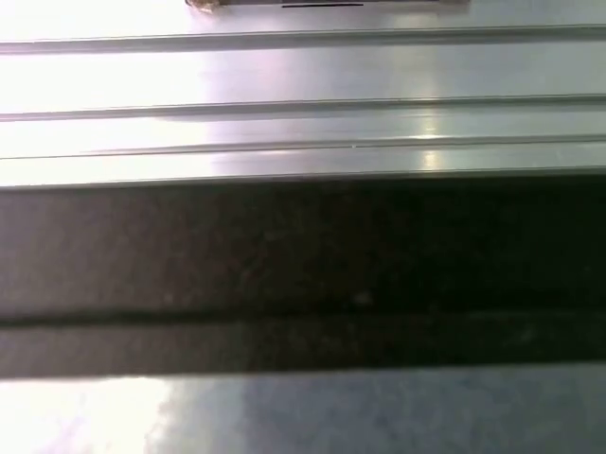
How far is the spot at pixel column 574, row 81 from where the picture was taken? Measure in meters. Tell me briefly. About 0.202 m.
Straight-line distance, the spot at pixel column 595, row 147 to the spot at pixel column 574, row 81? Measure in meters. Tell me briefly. Approximately 0.038 m.
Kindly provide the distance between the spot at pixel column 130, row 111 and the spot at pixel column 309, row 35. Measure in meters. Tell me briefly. 0.105 m
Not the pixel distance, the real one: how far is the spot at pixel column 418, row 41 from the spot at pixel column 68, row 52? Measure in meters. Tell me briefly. Straight line: 0.191 m.
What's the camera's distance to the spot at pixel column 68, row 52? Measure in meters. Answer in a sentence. It's 0.202 m away.
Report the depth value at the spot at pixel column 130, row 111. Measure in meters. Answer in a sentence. It's about 0.202 m away.
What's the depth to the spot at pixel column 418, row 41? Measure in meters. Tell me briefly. 0.203 m, roughly.
